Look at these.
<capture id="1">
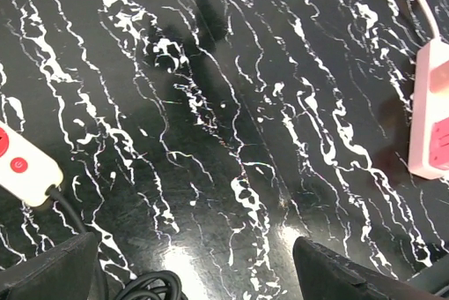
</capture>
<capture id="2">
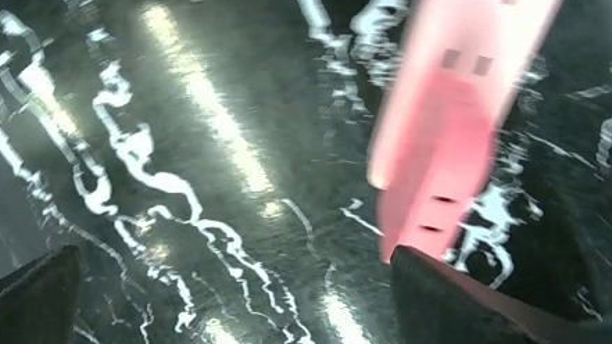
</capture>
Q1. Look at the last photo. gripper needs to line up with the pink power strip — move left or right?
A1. right

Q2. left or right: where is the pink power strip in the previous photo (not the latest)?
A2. right

